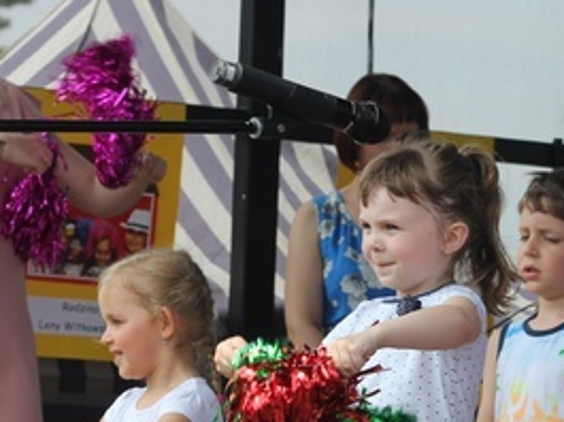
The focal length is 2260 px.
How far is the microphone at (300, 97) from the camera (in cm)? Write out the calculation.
Opposite edges: (213, 67), (390, 132)
Real span across the view ≈ 27.1 cm
Span in pixels = √((390 − 213)² + (132 − 67)²) = 189 px
Distance = focal length × real span ÷ span in pixels = 2260 × 27.1 ÷ 189 = 324.1 cm
